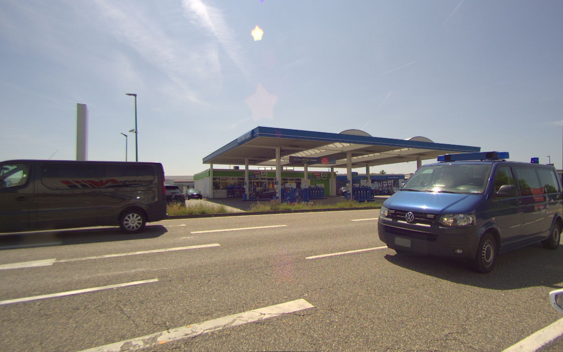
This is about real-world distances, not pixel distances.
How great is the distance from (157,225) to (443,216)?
7183mm

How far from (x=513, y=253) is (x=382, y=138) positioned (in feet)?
68.6

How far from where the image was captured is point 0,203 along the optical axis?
6.85 metres

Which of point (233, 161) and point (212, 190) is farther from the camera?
point (233, 161)

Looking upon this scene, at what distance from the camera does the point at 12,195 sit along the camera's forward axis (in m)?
6.71

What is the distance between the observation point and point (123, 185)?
7.79 m

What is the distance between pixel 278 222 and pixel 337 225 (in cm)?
181

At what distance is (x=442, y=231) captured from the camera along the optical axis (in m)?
5.37

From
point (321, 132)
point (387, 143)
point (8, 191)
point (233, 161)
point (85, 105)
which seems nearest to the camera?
point (8, 191)

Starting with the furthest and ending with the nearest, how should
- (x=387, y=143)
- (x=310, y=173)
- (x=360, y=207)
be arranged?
(x=310, y=173), (x=387, y=143), (x=360, y=207)

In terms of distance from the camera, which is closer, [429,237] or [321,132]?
[429,237]

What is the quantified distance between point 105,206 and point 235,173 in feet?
108

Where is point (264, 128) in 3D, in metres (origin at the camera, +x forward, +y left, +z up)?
(20.65, 1.40, 3.42)

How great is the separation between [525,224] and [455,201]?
167cm

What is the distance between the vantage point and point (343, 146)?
29.4 m

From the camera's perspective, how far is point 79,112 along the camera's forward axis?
36.1 feet

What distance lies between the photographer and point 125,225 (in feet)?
26.3

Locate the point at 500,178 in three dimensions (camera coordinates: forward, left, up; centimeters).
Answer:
(626, -472, -1)

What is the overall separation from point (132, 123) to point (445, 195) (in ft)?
69.7

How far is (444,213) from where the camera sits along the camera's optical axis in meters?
5.45

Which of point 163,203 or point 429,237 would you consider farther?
point 163,203

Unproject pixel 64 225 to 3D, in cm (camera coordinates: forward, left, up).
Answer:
(776, 588, -123)

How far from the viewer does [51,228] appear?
7.33 meters
